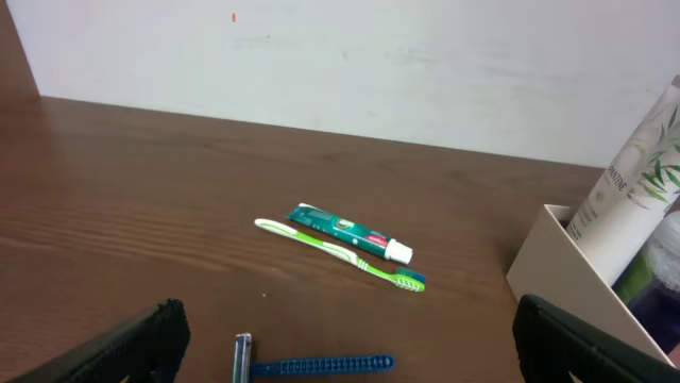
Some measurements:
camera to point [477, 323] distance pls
0.299 meters
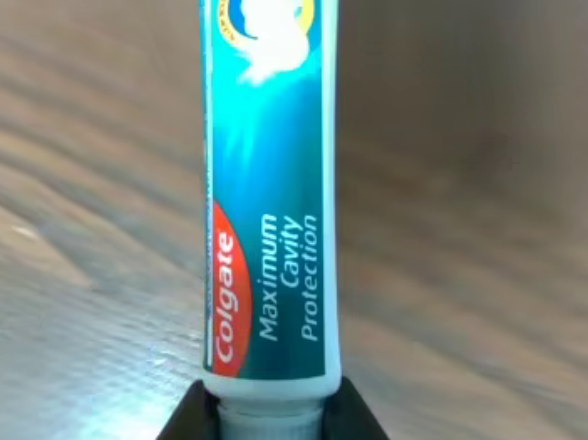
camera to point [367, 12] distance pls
0.163 meters
